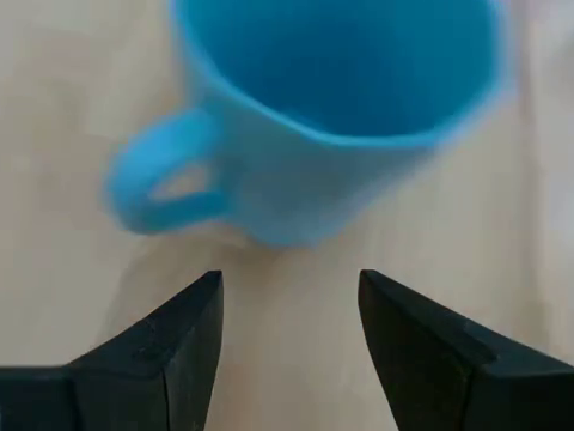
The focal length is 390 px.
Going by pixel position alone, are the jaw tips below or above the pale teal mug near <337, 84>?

In the 2D image, the jaw tips are below the pale teal mug near <337, 84>.

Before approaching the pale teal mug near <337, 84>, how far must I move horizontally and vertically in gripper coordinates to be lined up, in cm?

Move the gripper 2.4 cm to the right and 5.1 cm up.

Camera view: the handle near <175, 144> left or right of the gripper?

I'd say left.

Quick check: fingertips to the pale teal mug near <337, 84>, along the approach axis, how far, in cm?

8.3 cm forward.

